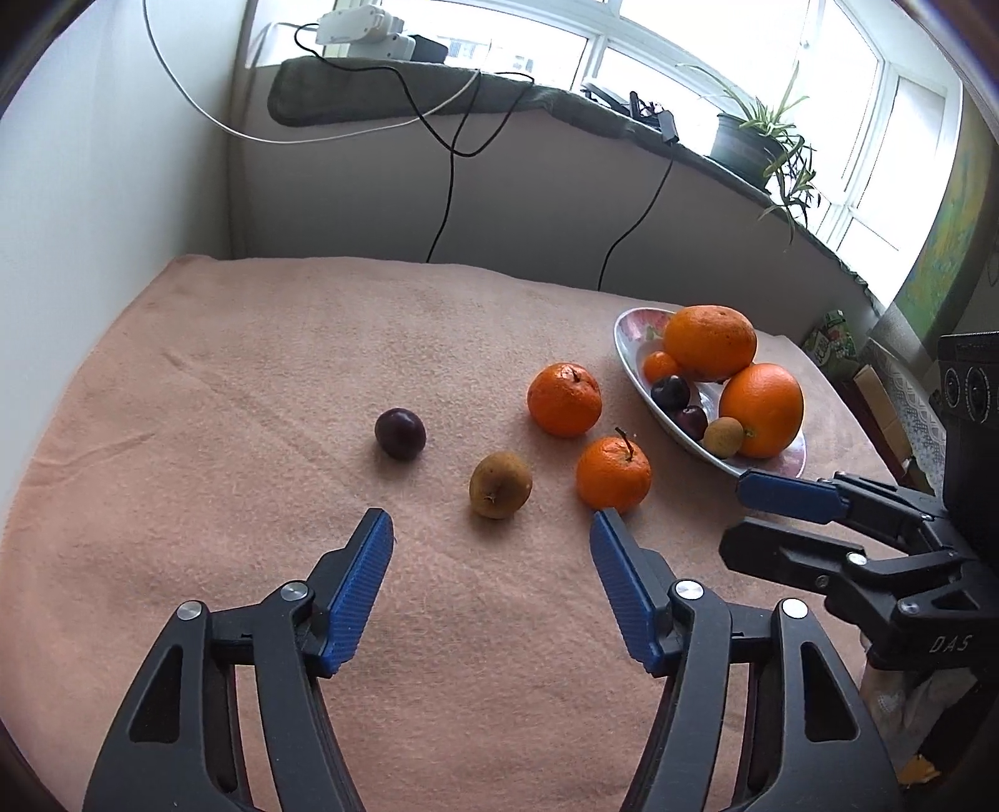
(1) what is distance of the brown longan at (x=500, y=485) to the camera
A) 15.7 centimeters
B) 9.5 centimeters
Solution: A
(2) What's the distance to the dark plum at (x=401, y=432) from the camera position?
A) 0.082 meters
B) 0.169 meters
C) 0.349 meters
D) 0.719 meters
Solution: B
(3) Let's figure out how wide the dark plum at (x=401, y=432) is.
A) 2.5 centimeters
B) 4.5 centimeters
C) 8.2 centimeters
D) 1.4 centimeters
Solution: A
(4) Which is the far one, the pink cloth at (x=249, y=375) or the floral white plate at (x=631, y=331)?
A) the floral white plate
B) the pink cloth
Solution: A
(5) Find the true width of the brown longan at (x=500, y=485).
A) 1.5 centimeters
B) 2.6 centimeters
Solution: B
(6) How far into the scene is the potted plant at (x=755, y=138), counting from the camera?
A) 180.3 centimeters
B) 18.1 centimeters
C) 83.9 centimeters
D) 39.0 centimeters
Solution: D
